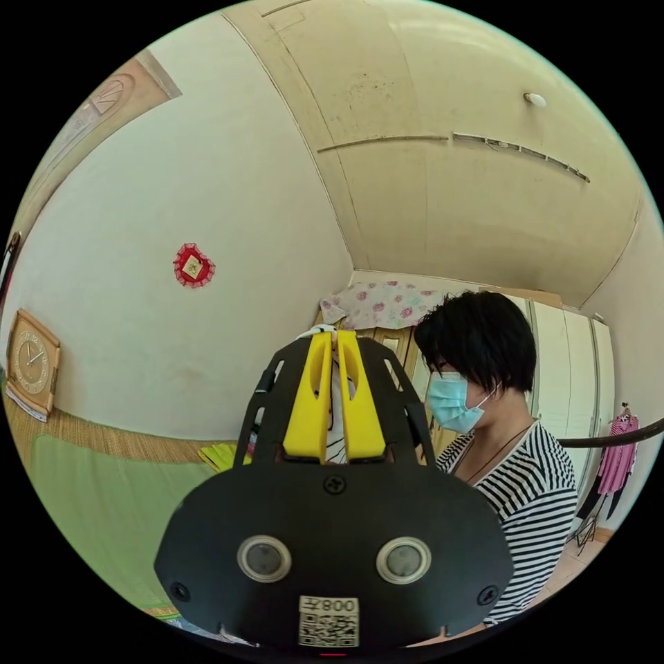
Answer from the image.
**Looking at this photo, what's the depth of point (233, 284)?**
About 1.21 m

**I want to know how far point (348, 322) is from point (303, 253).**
About 0.86 m

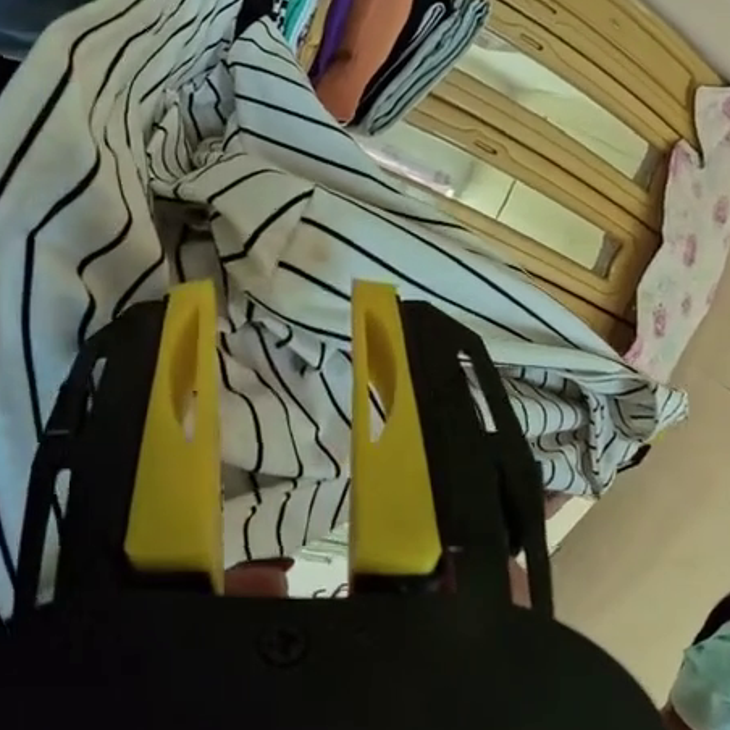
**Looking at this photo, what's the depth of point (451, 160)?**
About 1.33 m

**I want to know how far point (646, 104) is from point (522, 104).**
About 0.50 m

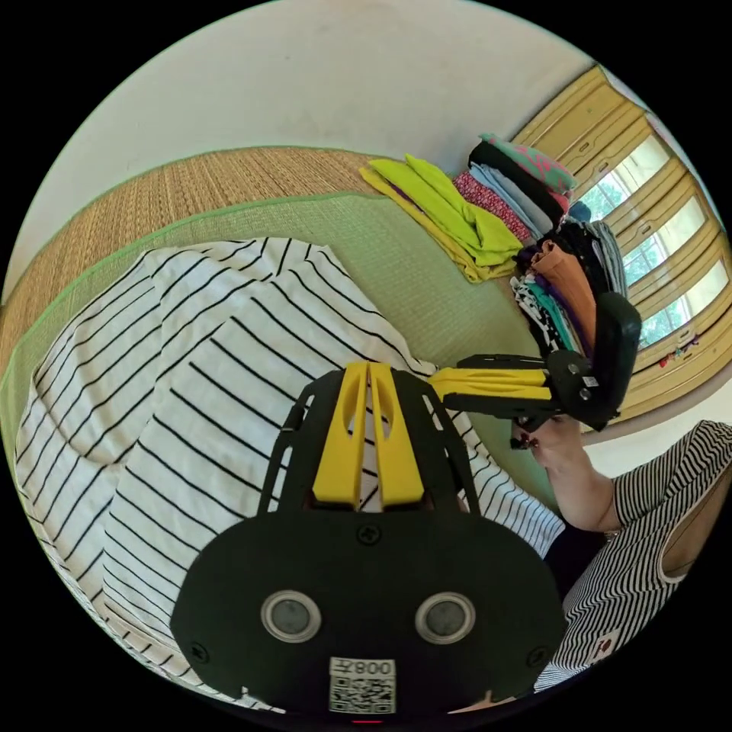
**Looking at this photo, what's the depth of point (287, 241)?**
About 0.21 m

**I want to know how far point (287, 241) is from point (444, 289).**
About 0.25 m

